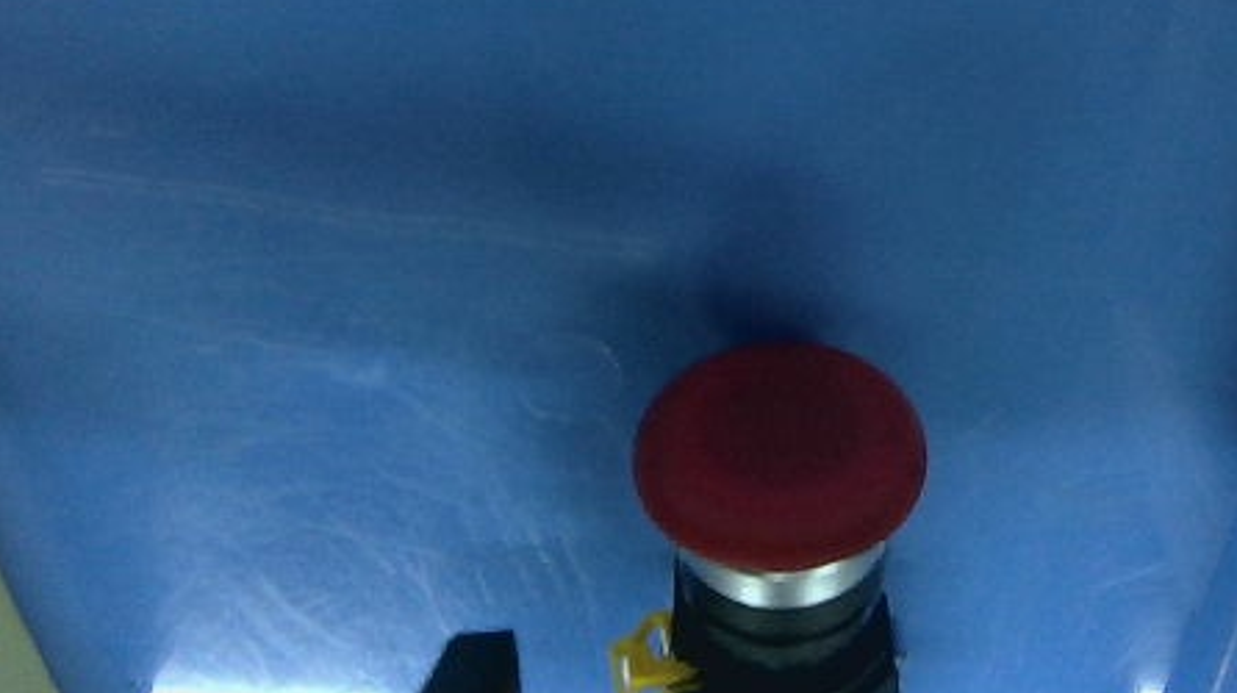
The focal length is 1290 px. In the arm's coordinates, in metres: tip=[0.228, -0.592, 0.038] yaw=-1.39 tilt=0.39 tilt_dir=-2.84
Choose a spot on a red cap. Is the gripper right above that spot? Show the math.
Red cap: at (780, 455)
Going straight down, the gripper lands at: (892, 580)
Gap right in the image ≈ -0.014 m
Gap up in the image ≈ 0.017 m
Image right, in the arm's axes = (cos(yaw), sin(yaw)) = (cos(-1.39), sin(-1.39)) = (0.180, -0.984)
Image up, in the arm's axes = (-sin(yaw), cos(yaw)) = (0.984, 0.180)
Move = gap right × image right + gap up × image up = -0.014 × (0.180, -0.984) + 0.017 × (0.984, 0.180) = (0.014, 0.017) m
New position = tip + move = (0.228, -0.592) + (0.014, 0.017) = (0.242, -0.575) m
Distance to move = √(0.014² + 0.017²) = 0.022 m
Lined up (within 0.02 m)? 0.022 ≥ 0.02, so no
